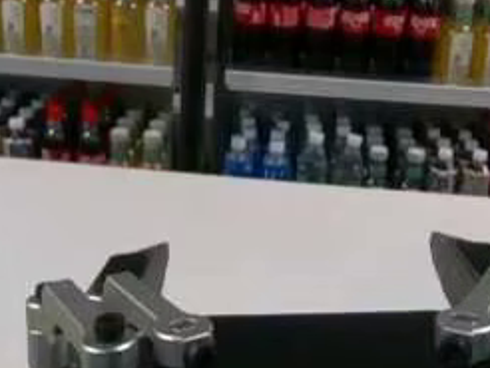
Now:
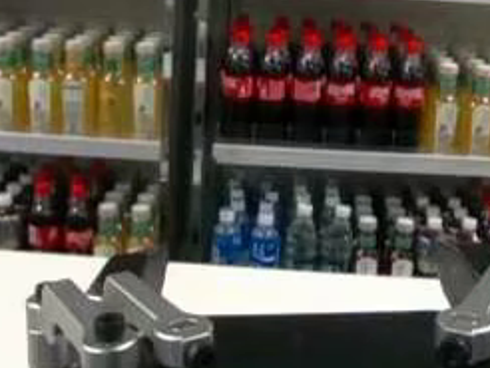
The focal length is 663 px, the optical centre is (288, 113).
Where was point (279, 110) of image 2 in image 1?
[292, 37]
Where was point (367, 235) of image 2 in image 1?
[378, 165]
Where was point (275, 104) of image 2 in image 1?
[289, 31]
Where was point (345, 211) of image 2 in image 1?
[357, 141]
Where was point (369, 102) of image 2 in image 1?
[383, 31]
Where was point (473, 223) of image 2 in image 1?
[483, 155]
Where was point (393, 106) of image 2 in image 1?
[408, 35]
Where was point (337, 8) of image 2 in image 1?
out of view
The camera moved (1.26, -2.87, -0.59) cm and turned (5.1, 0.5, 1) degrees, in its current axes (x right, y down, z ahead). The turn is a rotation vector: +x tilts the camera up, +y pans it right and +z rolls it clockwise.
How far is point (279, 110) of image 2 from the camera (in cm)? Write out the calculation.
Match in image 1: (292, 37)
Lens distortion: small
With the camera's turn undone = (292, 37) rotated by (-5.1, -0.5, -1) degrees = (285, 96)
Shift in y = 96 - 110 = -14 px
Pixels from centre = 96 - 113 = -17 px
Depth = (focal length · move down - pixels from centre · move ahead) / shift = (663 · (-2.87) - (-17) · (-0.59)) / (-14) = (-1902.81 - 10.03) / (-14) = -1912.84 / (-14) = 136.6 cm
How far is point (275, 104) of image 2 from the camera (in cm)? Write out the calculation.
Match in image 1: (289, 31)
Lens distortion: small
With the camera's turn undone = (289, 31) rotated by (-5.1, -0.5, -1) degrees = (282, 90)
Shift in y = 90 - 104 = -14 px
Pixels from centre = 90 - 113 = -23 px
Depth = (focal length · move down - pixels from centre · move ahead) / shift = (663 · (-2.87) - (-23) · (-0.59)) / (-14) = (-1902.81 - 13.57) / (-14) = -1916.38 / (-14) = 136.9 cm
